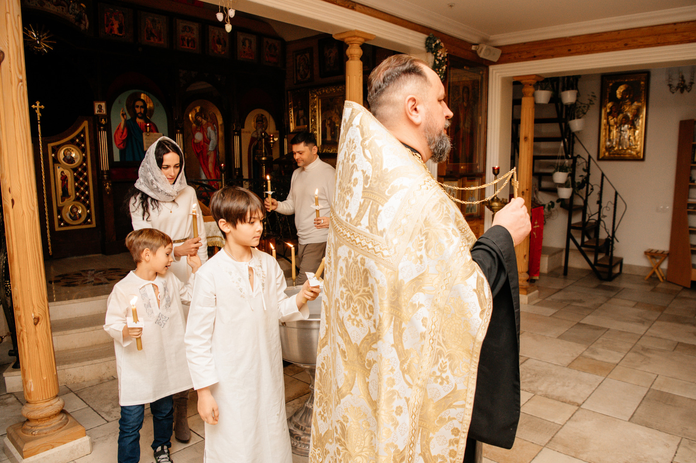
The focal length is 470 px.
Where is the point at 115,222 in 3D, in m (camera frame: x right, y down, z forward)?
(-3.58, -0.14, 7.24)

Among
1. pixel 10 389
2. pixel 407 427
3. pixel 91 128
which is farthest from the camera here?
pixel 91 128

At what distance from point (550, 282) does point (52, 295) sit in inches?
271

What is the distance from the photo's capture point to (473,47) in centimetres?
593

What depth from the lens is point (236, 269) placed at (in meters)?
2.08

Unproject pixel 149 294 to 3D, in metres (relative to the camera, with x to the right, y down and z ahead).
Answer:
(-1.07, 0.34, 2.54)

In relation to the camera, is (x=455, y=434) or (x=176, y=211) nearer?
(x=455, y=434)

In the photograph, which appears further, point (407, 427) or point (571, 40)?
point (571, 40)

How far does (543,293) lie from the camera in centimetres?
692

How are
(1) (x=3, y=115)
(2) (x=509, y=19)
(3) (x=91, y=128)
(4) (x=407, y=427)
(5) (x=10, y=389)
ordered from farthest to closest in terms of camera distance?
(3) (x=91, y=128)
(2) (x=509, y=19)
(5) (x=10, y=389)
(1) (x=3, y=115)
(4) (x=407, y=427)

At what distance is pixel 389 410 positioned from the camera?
1209mm

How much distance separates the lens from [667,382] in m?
4.02

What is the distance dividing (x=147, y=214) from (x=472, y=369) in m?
2.38

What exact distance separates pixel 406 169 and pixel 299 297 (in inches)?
44.3

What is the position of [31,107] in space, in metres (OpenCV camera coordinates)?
(-4.38, -1.72, 6.50)

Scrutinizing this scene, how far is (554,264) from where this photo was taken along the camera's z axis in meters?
8.59

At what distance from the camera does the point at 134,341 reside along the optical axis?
8.11ft

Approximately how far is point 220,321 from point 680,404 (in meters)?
3.63

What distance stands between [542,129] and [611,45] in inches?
141

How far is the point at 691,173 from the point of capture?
7406 millimetres

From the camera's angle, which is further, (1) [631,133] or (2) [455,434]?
(1) [631,133]

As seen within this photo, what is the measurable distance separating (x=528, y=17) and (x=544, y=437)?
14.5ft

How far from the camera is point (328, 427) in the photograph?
1427 millimetres
